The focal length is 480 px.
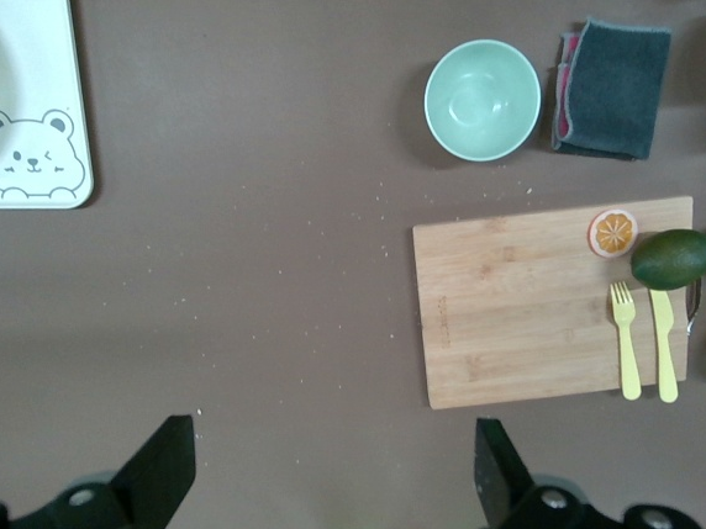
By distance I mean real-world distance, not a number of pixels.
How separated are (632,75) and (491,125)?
163 millimetres

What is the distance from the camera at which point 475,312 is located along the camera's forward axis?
22.79 inches

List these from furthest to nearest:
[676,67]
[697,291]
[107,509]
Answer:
[697,291]
[676,67]
[107,509]

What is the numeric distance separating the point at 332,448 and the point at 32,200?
48.3cm

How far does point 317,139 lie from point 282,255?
14.5 cm

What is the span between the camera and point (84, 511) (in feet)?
0.340

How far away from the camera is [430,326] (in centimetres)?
58.5

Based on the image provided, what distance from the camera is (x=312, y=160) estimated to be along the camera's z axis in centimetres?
55.7

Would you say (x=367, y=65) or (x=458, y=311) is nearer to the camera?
(x=367, y=65)

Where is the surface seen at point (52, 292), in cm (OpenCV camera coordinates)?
(-37.4, 3.5, 60.6)

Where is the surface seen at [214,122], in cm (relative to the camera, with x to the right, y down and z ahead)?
(-15.9, -16.3, 55.1)

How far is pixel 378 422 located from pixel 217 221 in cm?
33.1

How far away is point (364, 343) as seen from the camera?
60.8 centimetres

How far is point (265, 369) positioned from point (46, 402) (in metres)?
0.296

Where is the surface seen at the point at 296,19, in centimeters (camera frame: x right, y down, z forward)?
(-6.2, -27.1, 52.2)

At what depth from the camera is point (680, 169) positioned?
543 mm

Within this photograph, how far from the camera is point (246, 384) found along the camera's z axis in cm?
62.8

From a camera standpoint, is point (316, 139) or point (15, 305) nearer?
point (316, 139)

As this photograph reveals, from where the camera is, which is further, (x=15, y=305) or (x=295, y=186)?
(x=15, y=305)

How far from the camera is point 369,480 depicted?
656 millimetres

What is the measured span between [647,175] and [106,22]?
0.642 m

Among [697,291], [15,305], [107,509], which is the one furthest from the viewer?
[15,305]

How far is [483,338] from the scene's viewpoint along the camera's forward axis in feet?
1.924
